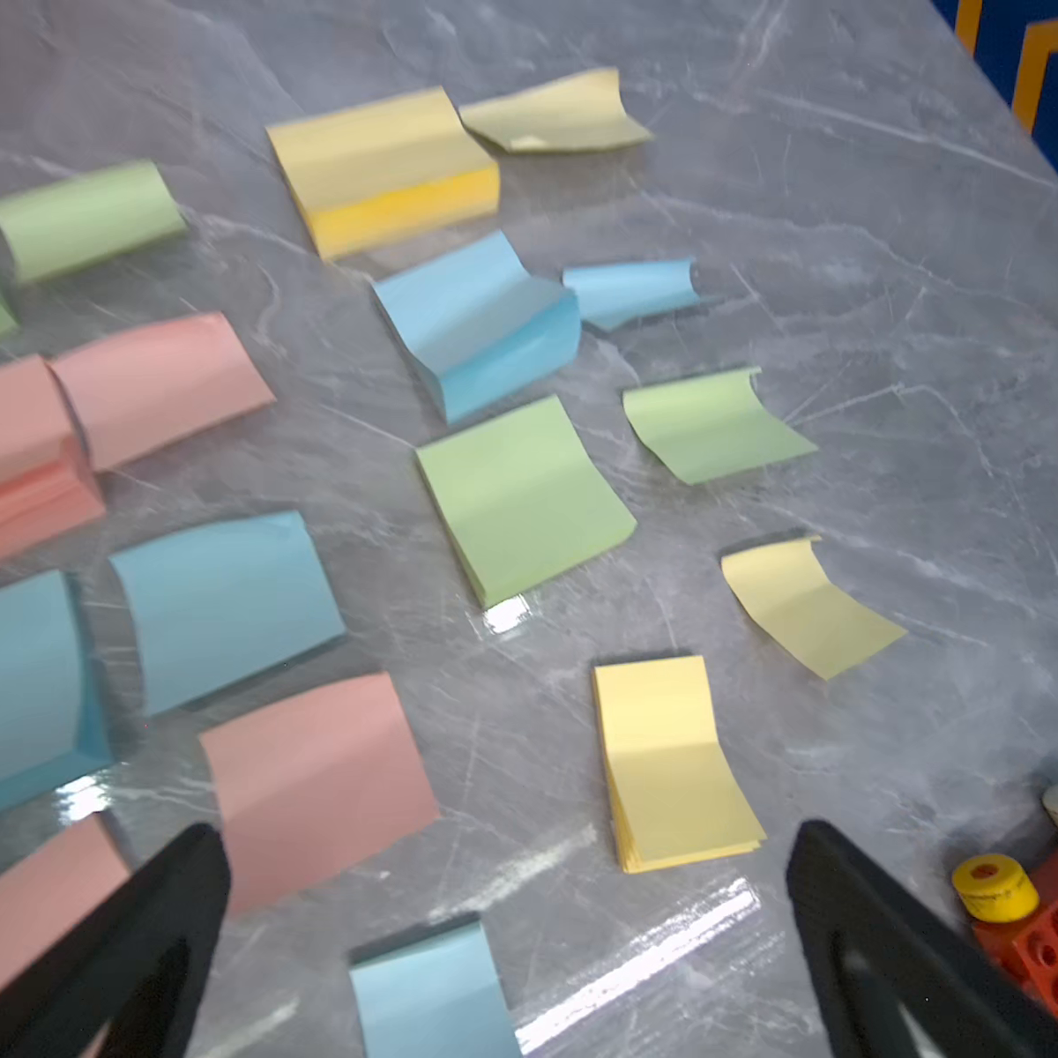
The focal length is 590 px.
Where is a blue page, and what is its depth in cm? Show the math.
Location: (227, 589)
Endpoints: (193, 528), (248, 675)
Apparent size = sqrt((248 - 193)^2 + (675 - 528)^2) = 157 px
Actual size: about 6.4 cm
Distance from the camera = focal length * actual size / apparent size = 590 * 6.4 / 157 = 24.1 cm
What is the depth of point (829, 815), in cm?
27.0
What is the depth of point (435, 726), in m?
0.255
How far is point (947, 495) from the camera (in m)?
0.329
